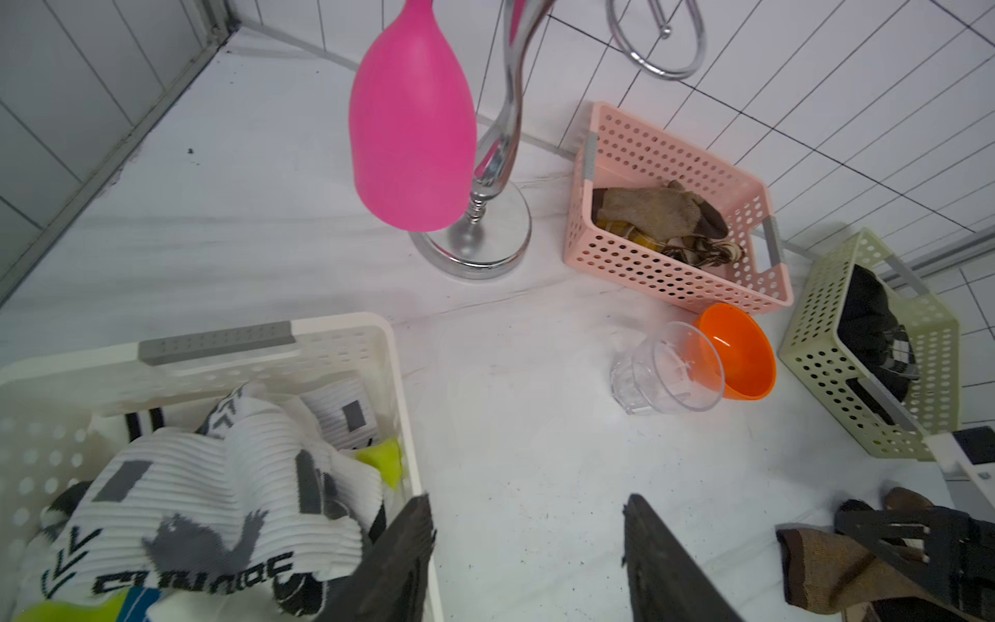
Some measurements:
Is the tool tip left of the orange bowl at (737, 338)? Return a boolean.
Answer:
true
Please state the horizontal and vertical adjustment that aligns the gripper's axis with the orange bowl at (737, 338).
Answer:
right 28.3 cm, then down 14.0 cm
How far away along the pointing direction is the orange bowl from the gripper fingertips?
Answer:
about 32.0 cm
